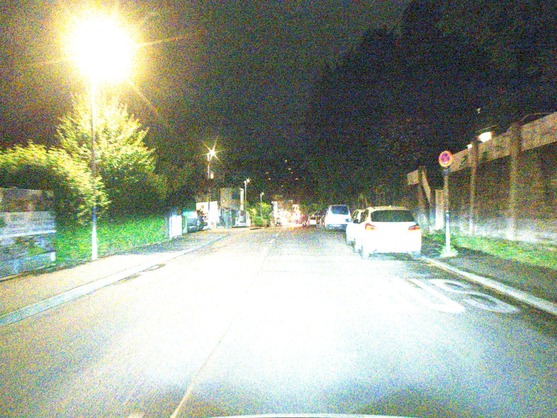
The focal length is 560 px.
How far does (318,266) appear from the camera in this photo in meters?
14.7

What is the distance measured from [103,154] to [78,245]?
3458 millimetres

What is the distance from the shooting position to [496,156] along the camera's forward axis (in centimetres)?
1711

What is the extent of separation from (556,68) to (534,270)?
12578 mm

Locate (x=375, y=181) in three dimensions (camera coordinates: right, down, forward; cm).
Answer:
(670, -183, 3873)

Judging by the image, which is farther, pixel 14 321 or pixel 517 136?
pixel 517 136

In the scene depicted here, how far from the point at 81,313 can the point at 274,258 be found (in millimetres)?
8194

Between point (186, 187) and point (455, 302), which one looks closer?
point (455, 302)

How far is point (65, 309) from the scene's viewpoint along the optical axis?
365 inches

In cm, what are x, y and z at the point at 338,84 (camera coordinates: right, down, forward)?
(454, -897, 4236)

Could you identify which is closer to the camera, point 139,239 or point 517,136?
point 517,136

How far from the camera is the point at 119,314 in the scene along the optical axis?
27.8 feet

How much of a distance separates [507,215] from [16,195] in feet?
41.7

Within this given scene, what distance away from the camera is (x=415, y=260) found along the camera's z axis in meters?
15.9

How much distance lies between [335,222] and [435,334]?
105 feet

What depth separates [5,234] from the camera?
40.0ft

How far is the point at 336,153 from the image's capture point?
162 ft

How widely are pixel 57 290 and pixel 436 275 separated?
7838mm

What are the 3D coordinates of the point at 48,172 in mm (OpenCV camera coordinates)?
(-5971, -910, 14735)

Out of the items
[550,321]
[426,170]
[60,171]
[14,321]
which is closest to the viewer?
[550,321]

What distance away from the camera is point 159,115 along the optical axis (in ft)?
92.7

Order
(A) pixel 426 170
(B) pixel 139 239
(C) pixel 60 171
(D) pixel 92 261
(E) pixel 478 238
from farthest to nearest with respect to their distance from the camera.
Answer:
(A) pixel 426 170 > (B) pixel 139 239 > (E) pixel 478 238 > (D) pixel 92 261 > (C) pixel 60 171

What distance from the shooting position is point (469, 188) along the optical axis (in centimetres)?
1944
